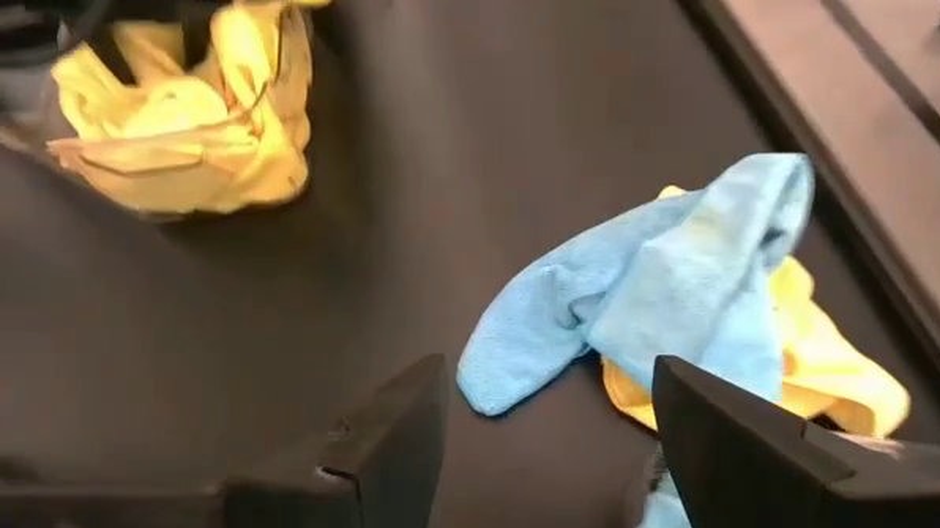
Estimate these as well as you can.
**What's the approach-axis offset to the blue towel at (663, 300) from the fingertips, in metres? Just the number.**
0.189

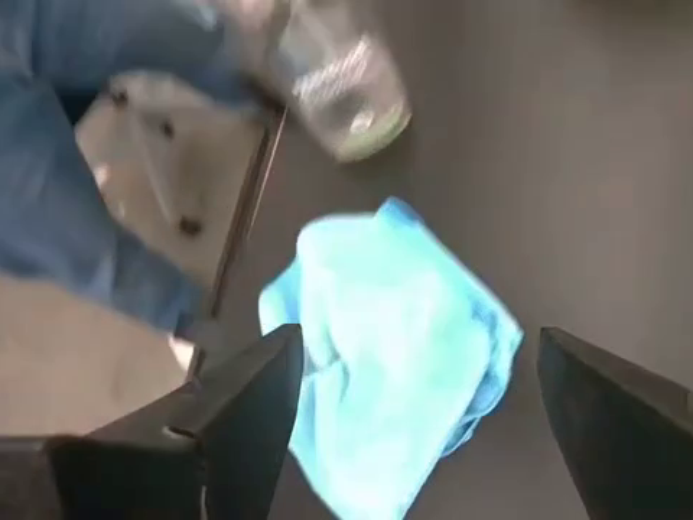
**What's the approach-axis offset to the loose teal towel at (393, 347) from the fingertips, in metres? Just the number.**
0.157

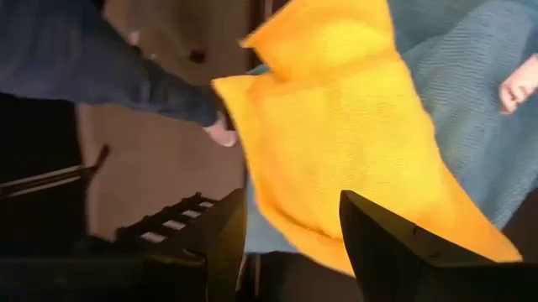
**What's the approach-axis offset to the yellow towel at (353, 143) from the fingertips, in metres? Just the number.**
0.041

